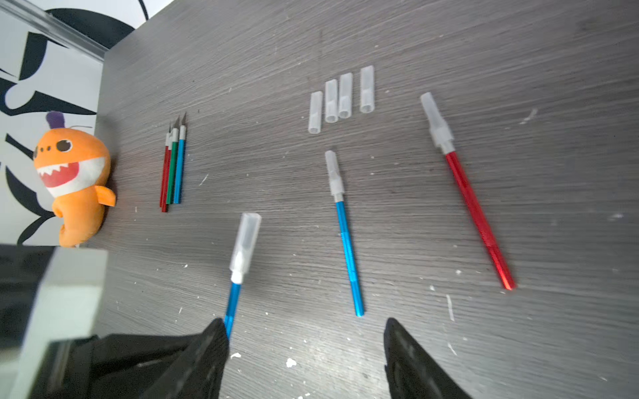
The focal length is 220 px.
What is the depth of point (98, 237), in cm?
47.5
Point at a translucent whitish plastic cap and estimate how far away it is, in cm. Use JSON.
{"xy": [440, 130], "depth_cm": 17.2}
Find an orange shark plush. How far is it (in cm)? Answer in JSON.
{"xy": [72, 160], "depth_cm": 40.6}
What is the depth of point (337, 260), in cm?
21.1
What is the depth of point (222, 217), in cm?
29.6
